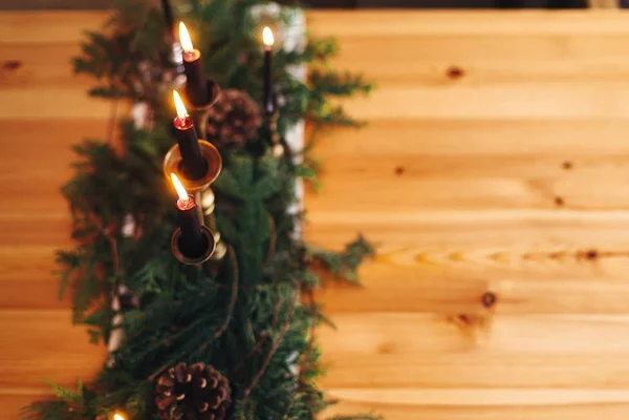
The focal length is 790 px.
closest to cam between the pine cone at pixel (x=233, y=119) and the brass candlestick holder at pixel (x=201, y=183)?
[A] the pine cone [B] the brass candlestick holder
B
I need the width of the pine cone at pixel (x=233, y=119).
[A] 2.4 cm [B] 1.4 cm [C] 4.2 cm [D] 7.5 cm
D
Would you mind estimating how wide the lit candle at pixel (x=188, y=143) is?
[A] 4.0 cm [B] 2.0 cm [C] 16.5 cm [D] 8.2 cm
B
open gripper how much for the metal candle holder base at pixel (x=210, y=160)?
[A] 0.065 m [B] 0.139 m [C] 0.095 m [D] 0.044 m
A
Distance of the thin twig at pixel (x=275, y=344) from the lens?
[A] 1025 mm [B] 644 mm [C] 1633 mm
A
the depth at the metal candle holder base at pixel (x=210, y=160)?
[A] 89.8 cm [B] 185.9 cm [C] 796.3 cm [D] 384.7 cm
A
